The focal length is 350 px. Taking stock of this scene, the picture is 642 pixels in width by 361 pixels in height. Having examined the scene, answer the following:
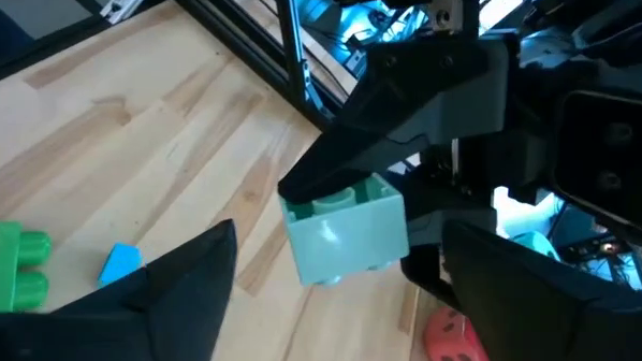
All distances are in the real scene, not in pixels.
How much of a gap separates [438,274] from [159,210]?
0.909ft

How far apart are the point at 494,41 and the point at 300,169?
71 mm

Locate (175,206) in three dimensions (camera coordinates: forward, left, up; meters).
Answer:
(0.361, 0.152, -0.027)

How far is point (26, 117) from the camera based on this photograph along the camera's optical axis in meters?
0.311

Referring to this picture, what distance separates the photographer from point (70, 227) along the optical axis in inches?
11.66

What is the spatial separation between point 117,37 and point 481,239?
1.519ft

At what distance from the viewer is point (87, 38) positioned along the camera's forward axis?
38.2 centimetres

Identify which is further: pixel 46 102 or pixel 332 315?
pixel 332 315

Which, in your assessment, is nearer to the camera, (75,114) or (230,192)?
(75,114)

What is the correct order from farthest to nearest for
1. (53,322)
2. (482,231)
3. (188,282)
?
(482,231)
(188,282)
(53,322)

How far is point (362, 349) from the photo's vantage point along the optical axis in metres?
0.423

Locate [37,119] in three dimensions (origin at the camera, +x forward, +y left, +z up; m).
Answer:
(0.316, 0.263, 0.056)

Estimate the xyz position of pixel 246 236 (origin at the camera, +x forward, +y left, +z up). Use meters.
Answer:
(0.396, 0.085, -0.064)

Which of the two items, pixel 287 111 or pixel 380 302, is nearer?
pixel 380 302

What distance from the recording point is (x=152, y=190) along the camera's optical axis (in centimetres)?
35.3

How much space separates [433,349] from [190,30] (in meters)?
0.552

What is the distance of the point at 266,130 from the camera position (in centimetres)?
48.7

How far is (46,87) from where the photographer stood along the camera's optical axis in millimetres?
333

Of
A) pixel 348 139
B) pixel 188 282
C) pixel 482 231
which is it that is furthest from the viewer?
pixel 348 139

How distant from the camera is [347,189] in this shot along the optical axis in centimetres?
11.0

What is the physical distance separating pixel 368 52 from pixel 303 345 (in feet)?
1.094

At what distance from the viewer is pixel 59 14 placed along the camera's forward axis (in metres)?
0.373

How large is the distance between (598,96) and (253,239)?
345 millimetres
